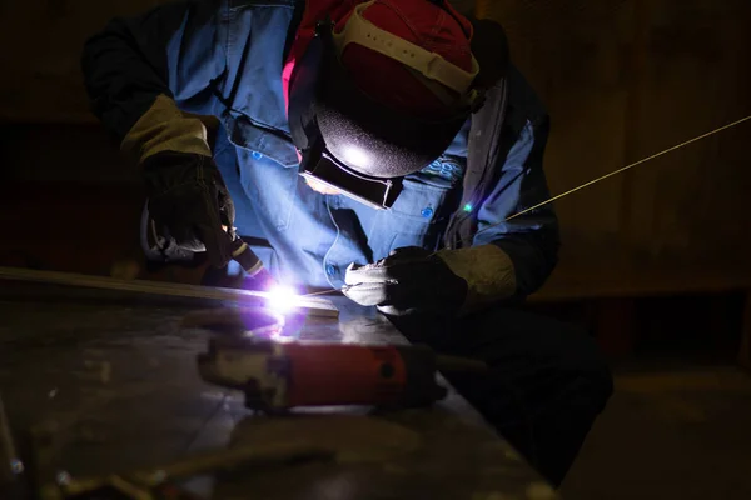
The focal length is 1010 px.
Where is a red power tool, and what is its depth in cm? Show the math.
Position in the image: (323, 373)
Edge pixels: (198, 365), (483, 365)
Apparent size = 483 − 198 = 285 px
Actual size ≈ 30.1 cm
Depth = focal length × actual size ÷ apparent size = 1010 × 30.1 ÷ 285 = 106.7 cm
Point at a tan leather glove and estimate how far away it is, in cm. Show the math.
Position in the image: (183, 183)
Edge pixels: (154, 101), (215, 266)
Apparent size = √((215 − 154)² + (266 − 101)²) = 176 px
Actual size ≈ 26.5 cm
Depth = focal length × actual size ÷ apparent size = 1010 × 26.5 ÷ 176 = 152.1 cm
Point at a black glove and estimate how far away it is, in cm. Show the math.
Position in the image: (407, 284)
Edge pixels: (344, 280), (466, 289)
Apparent size = √((466 − 344)² + (289 − 280)²) = 122 px
Actual size ≈ 18.3 cm
Depth = focal length × actual size ÷ apparent size = 1010 × 18.3 ÷ 122 = 151.5 cm
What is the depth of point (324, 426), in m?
1.06
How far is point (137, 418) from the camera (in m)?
1.06
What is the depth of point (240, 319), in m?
1.32
